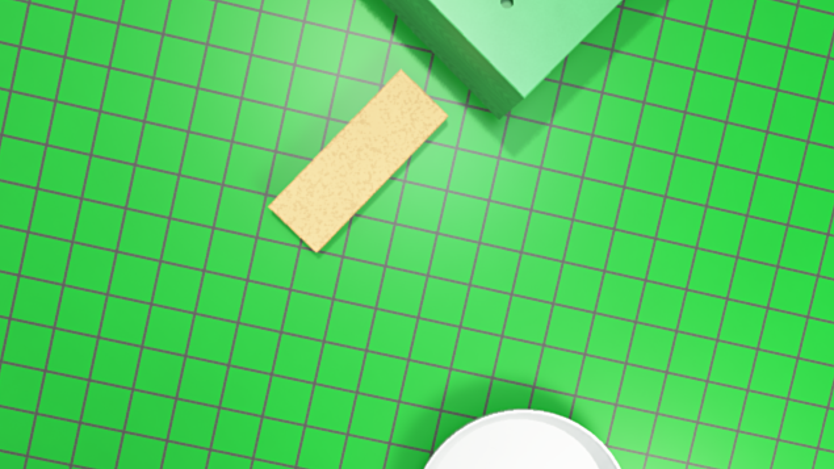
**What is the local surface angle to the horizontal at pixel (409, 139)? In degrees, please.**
~0°

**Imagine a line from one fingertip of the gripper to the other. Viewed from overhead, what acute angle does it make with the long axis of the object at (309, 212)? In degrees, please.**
~45°

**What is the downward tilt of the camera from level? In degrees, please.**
~87°

